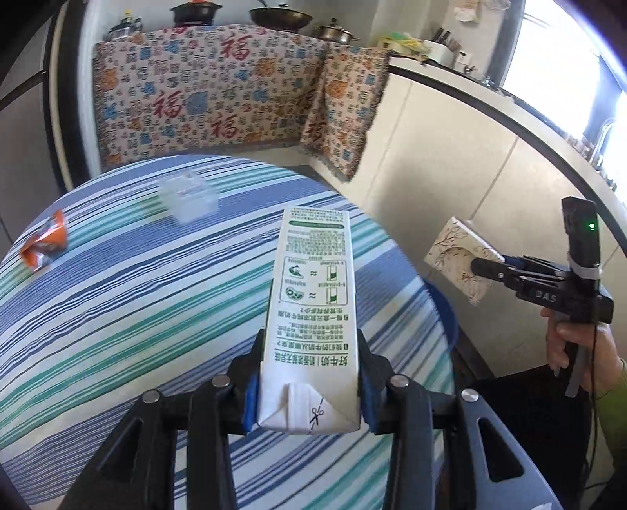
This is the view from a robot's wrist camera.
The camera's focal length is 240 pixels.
Input: Is the patterned red-character cloth seen at (x=220, y=98) farther from the camera than the spot at (x=325, y=404), or is it the other way around?
Output: The patterned red-character cloth seen at (x=220, y=98) is the more distant one.
Input: Is the spot at (x=156, y=139) farther from the camera than the white-and-green milk carton seen at (x=314, y=298), or is it the other way around?
Output: The spot at (x=156, y=139) is the more distant one.
Input: Is the spot at (x=106, y=299) farther from the camera than the spot at (x=252, y=408), or is it the other way around?
Output: The spot at (x=106, y=299) is the more distant one.
